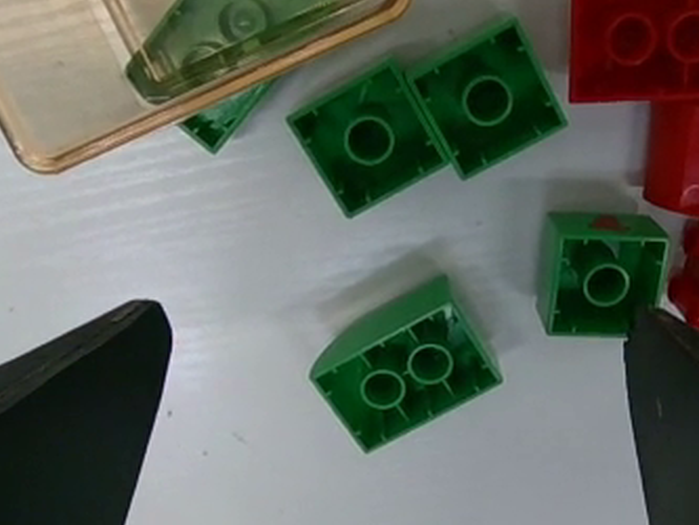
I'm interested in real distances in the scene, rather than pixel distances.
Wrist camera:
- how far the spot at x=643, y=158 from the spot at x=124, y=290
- 0.160 m
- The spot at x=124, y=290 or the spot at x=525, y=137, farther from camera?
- The spot at x=124, y=290, I'd say.
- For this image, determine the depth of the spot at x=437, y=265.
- 0.250 m, roughly.
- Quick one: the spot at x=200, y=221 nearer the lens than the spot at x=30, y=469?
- No.
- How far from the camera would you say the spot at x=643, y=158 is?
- 0.235 m or so.
